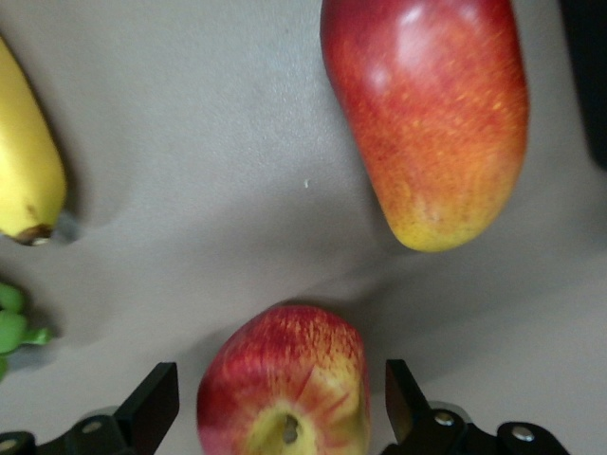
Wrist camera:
* **distance, fingertips to the apple seen at column 283, row 384:** 1.6 inches
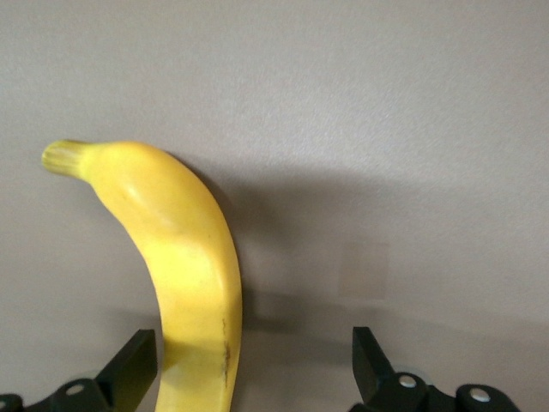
* **distance, fingertips to the banana seen at column 184, row 257:** 2.3 inches
